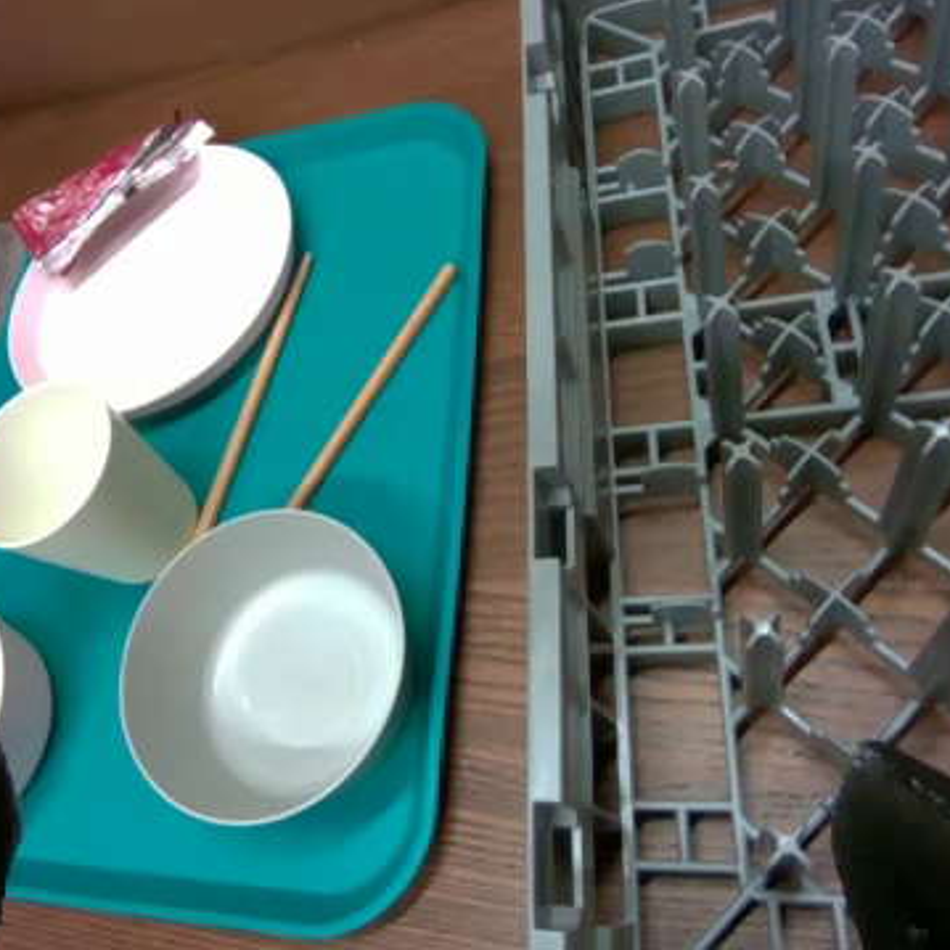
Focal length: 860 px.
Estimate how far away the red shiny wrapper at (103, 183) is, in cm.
52.1
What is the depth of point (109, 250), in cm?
52.4
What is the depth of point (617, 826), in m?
0.293
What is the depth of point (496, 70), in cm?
49.0
